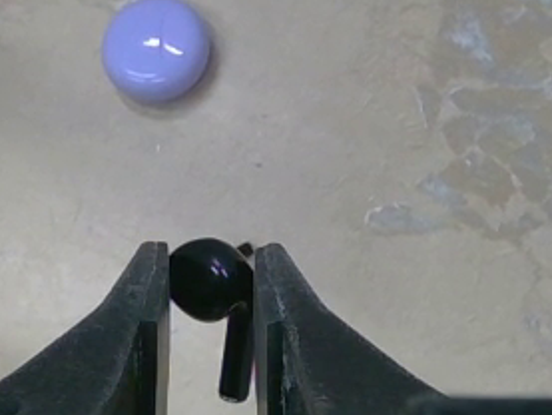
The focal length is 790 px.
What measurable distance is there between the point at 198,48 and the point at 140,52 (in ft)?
0.08

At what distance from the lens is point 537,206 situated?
13.01 inches

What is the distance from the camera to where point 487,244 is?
1.077 ft

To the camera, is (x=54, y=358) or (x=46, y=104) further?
(x=46, y=104)

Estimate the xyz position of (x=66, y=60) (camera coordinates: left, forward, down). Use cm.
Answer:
(10.1, 36.7, -7.0)

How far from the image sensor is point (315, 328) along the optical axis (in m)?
0.10

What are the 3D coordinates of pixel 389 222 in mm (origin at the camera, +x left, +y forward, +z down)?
(-47, 335, 6)

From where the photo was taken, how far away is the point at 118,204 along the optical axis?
347 millimetres

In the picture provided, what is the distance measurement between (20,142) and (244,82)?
108 millimetres

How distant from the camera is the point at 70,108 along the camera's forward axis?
361 mm

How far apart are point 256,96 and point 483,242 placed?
0.12 metres

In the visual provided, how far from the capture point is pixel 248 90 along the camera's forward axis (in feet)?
1.16

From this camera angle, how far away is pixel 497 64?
34.7 centimetres

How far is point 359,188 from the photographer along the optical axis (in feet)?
1.11

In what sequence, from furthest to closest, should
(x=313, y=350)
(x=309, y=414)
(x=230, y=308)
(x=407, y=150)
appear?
1. (x=407, y=150)
2. (x=230, y=308)
3. (x=313, y=350)
4. (x=309, y=414)

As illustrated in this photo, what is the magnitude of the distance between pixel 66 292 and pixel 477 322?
173 millimetres

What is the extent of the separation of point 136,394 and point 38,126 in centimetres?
29.8

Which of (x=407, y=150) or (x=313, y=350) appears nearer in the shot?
(x=313, y=350)

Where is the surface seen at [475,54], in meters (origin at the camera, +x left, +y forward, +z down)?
(-0.087, 0.349, -0.067)

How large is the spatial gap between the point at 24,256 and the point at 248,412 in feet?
0.40

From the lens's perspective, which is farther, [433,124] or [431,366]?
[433,124]

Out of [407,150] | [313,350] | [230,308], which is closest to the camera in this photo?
[313,350]

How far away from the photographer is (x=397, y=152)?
341mm
